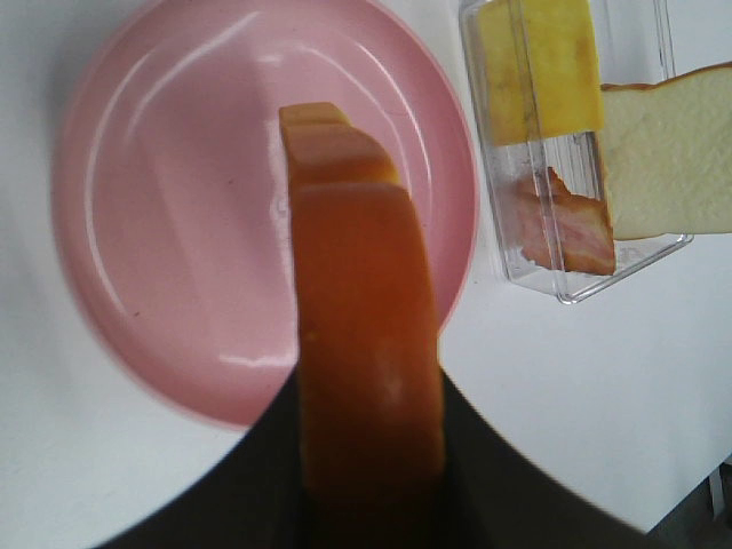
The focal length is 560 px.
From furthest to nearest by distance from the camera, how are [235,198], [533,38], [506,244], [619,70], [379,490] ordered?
1. [619,70]
2. [506,244]
3. [533,38]
4. [235,198]
5. [379,490]

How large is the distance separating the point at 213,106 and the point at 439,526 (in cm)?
22.8

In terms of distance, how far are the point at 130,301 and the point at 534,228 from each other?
0.729 feet

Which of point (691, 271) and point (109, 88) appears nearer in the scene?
point (109, 88)

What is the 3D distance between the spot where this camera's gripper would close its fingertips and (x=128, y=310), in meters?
0.158

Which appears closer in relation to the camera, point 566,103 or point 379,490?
point 379,490

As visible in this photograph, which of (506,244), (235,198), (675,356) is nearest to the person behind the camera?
(235,198)

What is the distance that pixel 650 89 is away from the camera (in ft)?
1.196

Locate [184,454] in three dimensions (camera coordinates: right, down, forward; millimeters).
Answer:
(-85, 97, 269)

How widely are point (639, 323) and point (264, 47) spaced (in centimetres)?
35.5

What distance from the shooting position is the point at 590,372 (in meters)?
0.422

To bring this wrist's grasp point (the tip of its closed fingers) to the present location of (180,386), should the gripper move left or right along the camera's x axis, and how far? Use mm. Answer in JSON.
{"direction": "left", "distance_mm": 80}

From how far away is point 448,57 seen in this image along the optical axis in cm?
33.9

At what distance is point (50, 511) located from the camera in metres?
0.242

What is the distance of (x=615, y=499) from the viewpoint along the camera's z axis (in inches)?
17.49

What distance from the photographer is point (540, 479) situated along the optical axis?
7.4cm

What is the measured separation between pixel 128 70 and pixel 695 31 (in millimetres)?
451

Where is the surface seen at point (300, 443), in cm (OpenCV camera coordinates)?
(-0.9, 2.8, 8.3)

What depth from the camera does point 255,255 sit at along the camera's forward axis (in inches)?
10.92

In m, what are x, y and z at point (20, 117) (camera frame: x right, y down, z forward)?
(-0.139, -0.054, 0.231)

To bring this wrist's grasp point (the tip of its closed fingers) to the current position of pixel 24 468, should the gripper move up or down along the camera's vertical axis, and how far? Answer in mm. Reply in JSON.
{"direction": "down", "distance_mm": 59}

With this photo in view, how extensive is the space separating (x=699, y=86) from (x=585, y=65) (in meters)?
0.112

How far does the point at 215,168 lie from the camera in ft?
0.873

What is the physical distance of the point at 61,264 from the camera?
0.788 feet

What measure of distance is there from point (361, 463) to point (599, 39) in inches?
16.44

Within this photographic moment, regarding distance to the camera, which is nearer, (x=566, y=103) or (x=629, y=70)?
(x=566, y=103)

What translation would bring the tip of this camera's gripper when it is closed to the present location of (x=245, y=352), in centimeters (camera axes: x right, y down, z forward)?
(-5.8, 1.9, 15.5)
